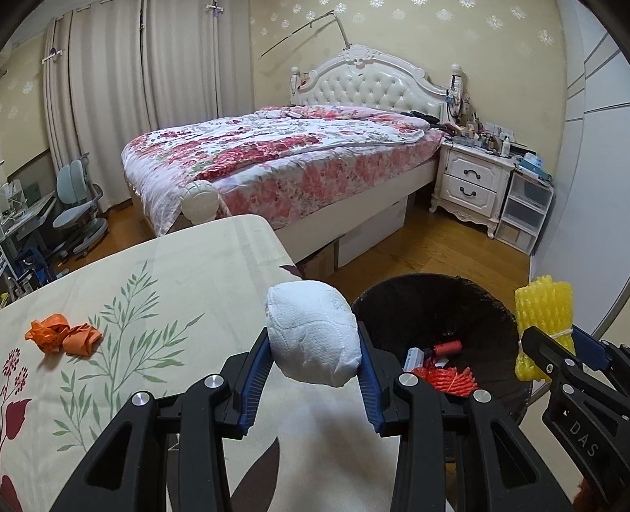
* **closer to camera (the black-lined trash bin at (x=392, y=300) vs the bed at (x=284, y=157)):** black-lined trash bin
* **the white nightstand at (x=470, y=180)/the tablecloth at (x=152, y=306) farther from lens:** white nightstand
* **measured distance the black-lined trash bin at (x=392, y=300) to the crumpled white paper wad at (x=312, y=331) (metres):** 0.283
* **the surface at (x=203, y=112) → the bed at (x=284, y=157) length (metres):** 2.462
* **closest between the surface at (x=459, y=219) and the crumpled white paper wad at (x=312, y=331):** crumpled white paper wad at (x=312, y=331)
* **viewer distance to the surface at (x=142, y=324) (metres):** 0.205
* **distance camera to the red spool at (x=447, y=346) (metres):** 0.354
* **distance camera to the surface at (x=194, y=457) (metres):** 0.041
